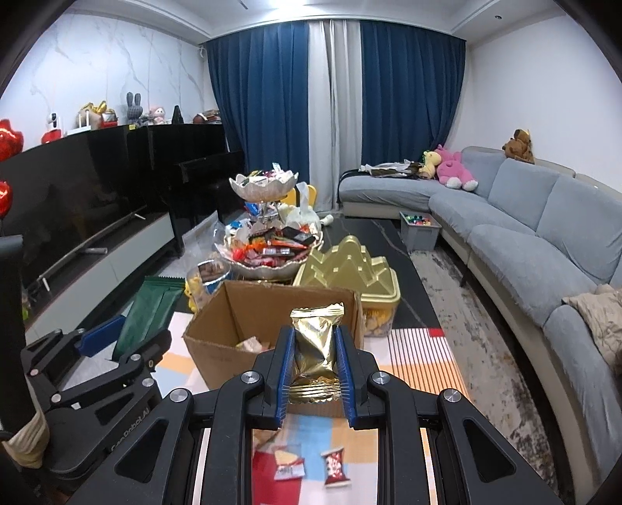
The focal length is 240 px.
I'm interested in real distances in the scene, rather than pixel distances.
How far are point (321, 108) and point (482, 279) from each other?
2.183 m

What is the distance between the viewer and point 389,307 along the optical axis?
1.401 ft

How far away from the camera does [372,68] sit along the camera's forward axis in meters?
1.863

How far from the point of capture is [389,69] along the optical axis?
182.9 centimetres

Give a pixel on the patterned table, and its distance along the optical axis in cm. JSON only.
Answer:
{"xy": [419, 350], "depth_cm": 43.3}

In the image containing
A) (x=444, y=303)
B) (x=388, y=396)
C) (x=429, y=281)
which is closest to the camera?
(x=388, y=396)

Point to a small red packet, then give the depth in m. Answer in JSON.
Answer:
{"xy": [335, 468], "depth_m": 0.234}

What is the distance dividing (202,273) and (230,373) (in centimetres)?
27.1

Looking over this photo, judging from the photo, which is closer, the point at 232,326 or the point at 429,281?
the point at 232,326

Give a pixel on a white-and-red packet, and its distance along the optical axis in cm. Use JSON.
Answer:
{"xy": [287, 468], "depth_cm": 24.0}

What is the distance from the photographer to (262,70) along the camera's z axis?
1.893 metres

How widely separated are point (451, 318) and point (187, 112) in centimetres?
307.4

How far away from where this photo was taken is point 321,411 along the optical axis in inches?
12.28

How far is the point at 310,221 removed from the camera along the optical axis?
846 mm

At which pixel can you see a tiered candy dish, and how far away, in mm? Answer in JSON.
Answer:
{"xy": [269, 249], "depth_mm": 570}

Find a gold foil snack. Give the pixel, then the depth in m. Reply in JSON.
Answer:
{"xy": [315, 342], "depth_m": 0.113}

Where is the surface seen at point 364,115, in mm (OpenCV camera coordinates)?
(535, -1645, 2185)

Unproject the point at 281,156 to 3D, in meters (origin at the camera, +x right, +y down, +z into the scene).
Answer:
(-0.359, -1.195, 2.372)

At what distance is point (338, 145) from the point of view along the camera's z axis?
234.4cm

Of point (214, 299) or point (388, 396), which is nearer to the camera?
point (388, 396)

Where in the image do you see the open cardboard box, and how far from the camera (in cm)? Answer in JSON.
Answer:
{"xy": [233, 335], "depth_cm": 43.0}

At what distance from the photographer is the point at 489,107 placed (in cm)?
158.5

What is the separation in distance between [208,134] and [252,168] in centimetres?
66.0
